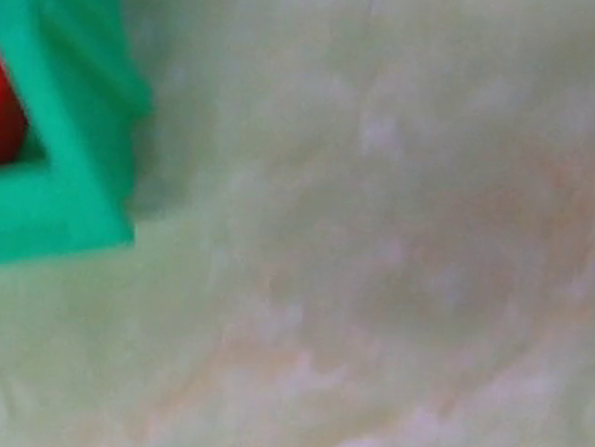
dist the spot at pixel (37, 224) to the spot at pixel (319, 191)? I need it in cm. Reply in plain English. -> The segment joining the spot at pixel (37, 224) and the spot at pixel (319, 191) has a length of 8.6 centimetres.
i need the depth for the spot at pixel (467, 233)
I need it in cm. Reply in plain English. -> The z-distance from the camera to the spot at pixel (467, 233) is 22.1 centimetres.
What's the z-distance of the spot at pixel (319, 191) from the camera? I need it in cm. Reply in plain English. -> In camera coordinates, the spot at pixel (319, 191) has a depth of 23.7 centimetres.
What is the depth value of the spot at pixel (187, 422)? I need it in cm. Reply in plain English. -> The distance from the camera to the spot at pixel (187, 422) is 22.7 centimetres.
